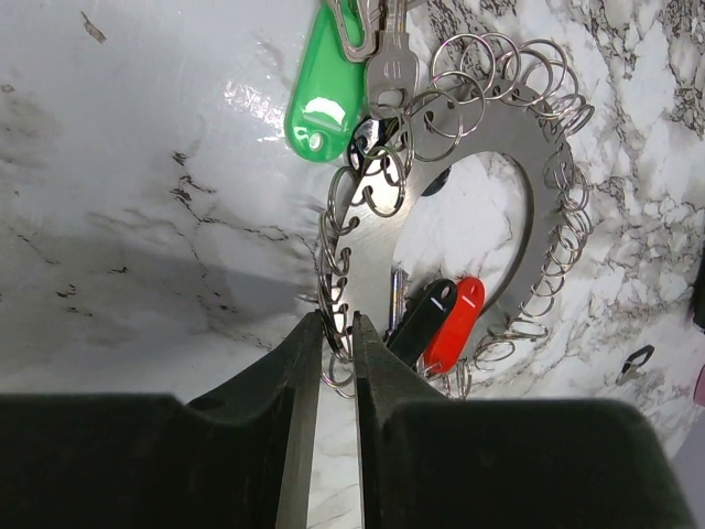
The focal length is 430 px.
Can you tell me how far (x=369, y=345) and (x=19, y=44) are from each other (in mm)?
102

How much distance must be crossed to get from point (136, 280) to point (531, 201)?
0.565ft

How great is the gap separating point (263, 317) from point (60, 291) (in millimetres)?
60

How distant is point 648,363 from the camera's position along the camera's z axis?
0.417 meters

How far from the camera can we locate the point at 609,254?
0.279 metres

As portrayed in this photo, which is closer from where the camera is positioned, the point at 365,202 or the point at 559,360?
the point at 365,202

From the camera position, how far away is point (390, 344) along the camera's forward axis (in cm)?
18.0

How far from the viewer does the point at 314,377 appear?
122 millimetres

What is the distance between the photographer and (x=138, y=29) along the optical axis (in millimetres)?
100

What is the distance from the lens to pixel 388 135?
0.469ft

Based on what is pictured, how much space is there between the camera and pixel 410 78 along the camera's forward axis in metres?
0.141

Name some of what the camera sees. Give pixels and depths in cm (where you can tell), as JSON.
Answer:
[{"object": "silver key", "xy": [393, 77], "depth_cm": 13.7}, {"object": "green tag", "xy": [322, 93], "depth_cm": 12.8}, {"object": "keyring", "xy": [518, 144]}, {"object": "red-headed key", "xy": [454, 324], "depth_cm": 20.1}]

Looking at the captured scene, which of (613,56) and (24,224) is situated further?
(613,56)

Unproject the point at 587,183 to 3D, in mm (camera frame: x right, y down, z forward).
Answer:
(126, -47, 232)

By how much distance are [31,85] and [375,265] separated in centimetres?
11.1

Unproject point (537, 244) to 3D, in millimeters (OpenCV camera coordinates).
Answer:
(93, -13, 220)

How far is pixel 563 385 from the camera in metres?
0.321

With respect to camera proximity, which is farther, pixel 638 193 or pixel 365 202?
pixel 638 193
